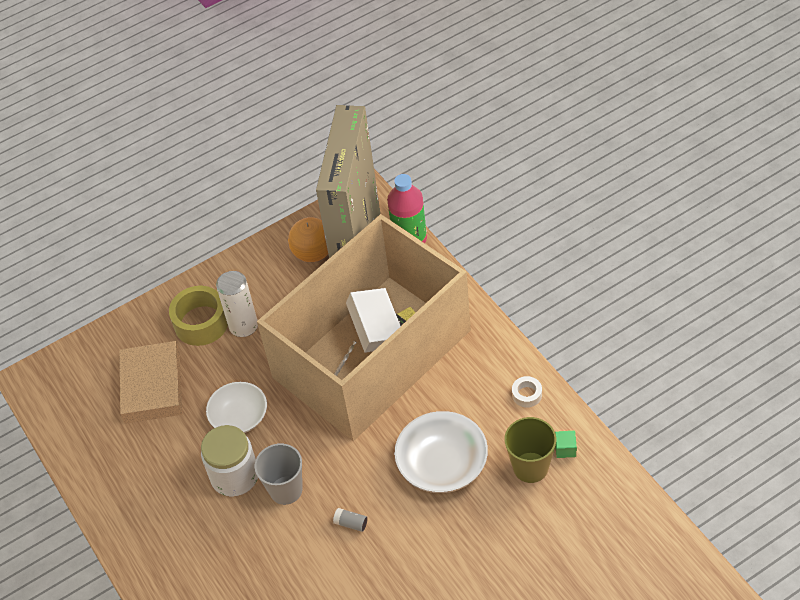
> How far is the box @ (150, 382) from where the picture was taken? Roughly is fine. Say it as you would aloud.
Two hundred forty-seven centimetres
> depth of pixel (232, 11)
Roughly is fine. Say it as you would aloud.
Four hundred forty-five centimetres
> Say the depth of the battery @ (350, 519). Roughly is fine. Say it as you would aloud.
Two hundred twenty-nine centimetres
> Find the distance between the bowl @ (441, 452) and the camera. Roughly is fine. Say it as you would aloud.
Two hundred thirty-seven centimetres
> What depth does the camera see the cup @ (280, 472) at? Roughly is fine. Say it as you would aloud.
Two hundred thirty-six centimetres
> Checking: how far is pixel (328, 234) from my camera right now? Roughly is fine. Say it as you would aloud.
Two hundred forty-six centimetres
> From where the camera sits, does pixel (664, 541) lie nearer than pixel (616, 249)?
Yes
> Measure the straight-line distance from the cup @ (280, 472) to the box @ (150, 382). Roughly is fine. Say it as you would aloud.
Thirty centimetres
